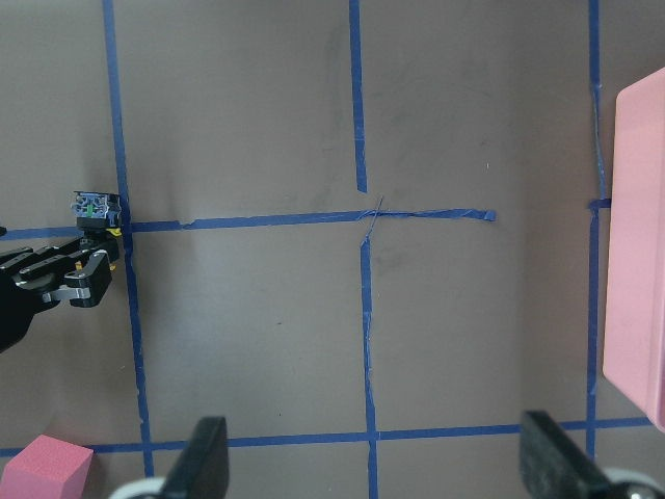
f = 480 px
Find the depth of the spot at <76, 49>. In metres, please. About 0.478m.
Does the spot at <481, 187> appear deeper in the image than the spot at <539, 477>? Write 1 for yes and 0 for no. 1
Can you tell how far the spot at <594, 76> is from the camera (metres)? About 0.482m from the camera.
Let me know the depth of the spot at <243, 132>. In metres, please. I'd say 0.486m.
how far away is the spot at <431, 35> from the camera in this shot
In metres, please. Depth: 0.477m.
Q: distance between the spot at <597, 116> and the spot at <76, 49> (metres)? ~0.527m
